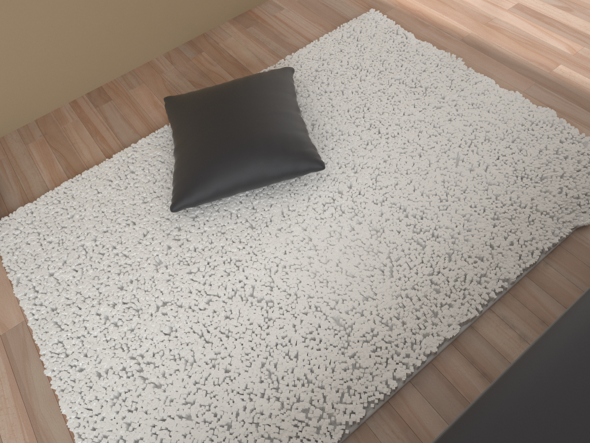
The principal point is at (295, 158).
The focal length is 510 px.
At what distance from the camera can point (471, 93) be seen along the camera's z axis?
213 cm

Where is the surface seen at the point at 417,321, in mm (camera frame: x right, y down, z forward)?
(369, 489, 1529)

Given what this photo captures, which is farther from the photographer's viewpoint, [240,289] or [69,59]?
[69,59]

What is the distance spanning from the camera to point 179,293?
1.68m

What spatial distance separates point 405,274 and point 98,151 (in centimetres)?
140

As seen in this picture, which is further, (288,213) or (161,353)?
(288,213)

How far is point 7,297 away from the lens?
178cm

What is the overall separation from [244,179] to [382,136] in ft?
1.94

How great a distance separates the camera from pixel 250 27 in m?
2.66

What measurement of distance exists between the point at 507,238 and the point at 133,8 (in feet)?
6.14

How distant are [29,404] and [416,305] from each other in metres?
1.21

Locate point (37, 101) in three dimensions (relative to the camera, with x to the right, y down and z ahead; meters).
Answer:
(-1.19, -0.26, 2.34)

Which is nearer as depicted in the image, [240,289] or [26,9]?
[240,289]

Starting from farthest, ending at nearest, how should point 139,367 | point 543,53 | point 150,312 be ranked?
point 543,53 → point 150,312 → point 139,367

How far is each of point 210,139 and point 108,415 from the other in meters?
0.94

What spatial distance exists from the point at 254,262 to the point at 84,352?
594mm

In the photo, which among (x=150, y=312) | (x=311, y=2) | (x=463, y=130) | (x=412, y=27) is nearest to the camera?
(x=150, y=312)

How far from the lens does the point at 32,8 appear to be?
209 cm

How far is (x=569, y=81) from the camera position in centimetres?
215

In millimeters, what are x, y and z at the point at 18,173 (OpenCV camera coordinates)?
(-1183, 65, 2166)

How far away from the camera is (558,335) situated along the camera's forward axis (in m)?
1.04

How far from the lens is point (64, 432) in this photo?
147cm

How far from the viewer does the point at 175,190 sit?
185 cm
